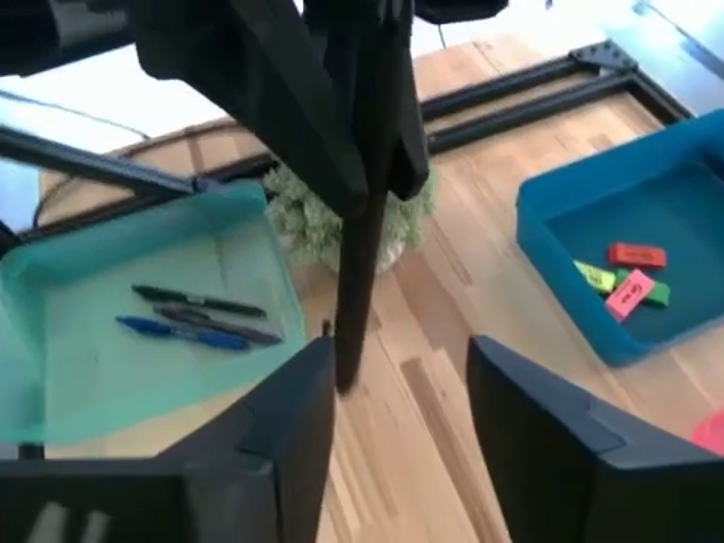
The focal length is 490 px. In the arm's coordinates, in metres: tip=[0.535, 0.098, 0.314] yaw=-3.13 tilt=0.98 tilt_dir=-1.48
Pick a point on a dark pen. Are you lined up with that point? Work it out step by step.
Dark pen: pixel (156, 294)
Where the gripper would land, going straight down: (424, 538)
Offset right in the picture ≈ -0.254 m
Offset up in the picture ≈ 0.217 m
Picture right, in the arm's axes = (cos(yaw), sin(yaw)) = (cos(-3.13), sin(-3.13)) = (-1.000, -0.012)
Picture up, in the arm's axes = (-sin(yaw), cos(yaw)) = (0.012, -1.000)
Move = offset right * picture right + offset up * picture up = -0.254 * (-1.000, -0.012) + 0.217 * (0.012, -1.000) = (0.257, -0.214) m
Goal = tip + move = (0.535, 0.098) + (0.257, -0.214) = (0.792, -0.116) m
Length of the move = sqrt(0.257^2 + (-0.214)^2) = 0.334 m
Lined up (within 0.02 m)? 0.334 >= 0.02, so no
